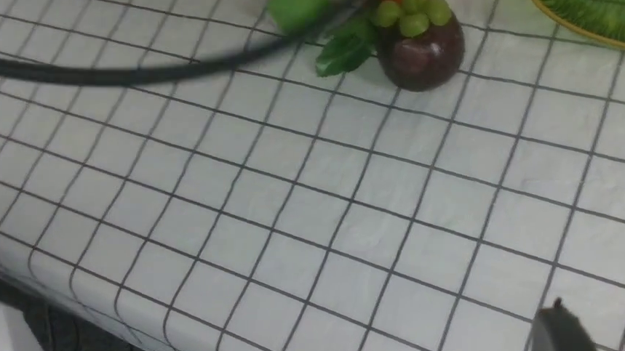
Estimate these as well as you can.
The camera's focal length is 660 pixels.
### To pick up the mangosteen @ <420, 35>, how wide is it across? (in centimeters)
5.9 cm

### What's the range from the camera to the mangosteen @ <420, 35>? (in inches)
17.5 in

